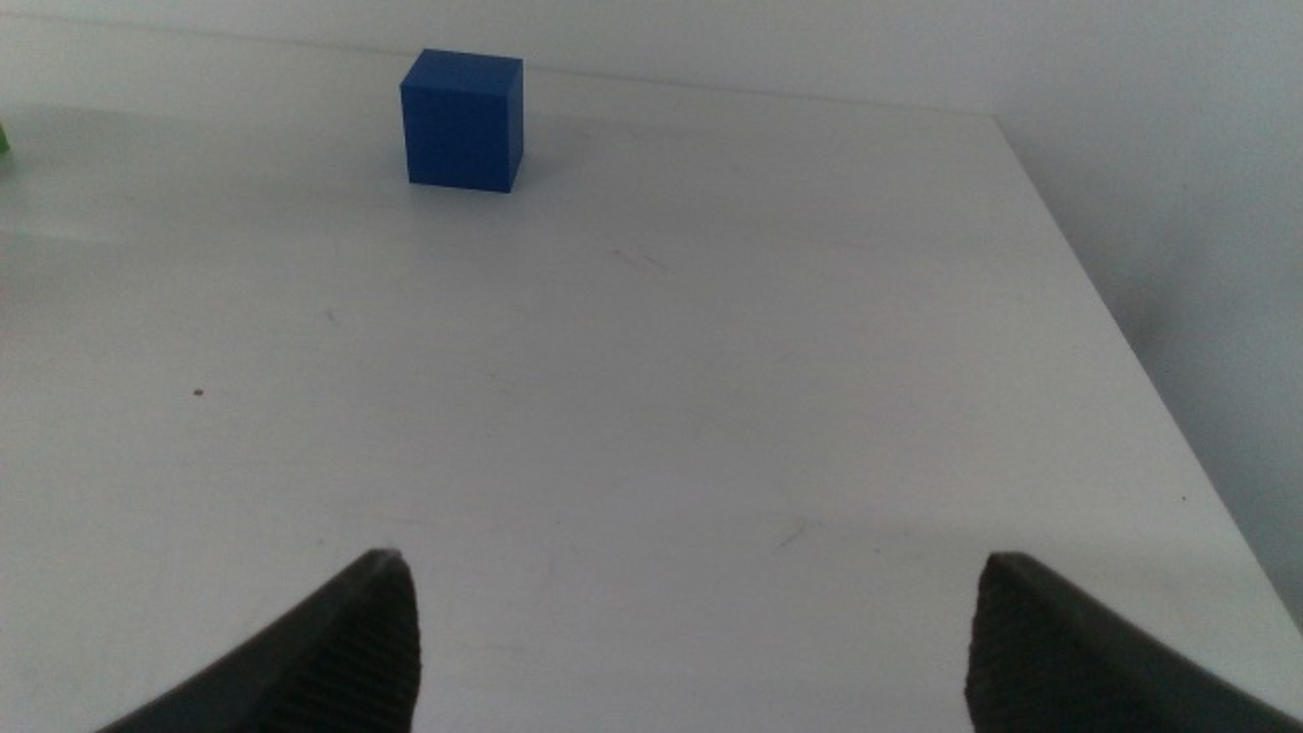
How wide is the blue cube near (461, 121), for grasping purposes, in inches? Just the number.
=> 2
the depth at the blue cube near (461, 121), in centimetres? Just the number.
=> 45
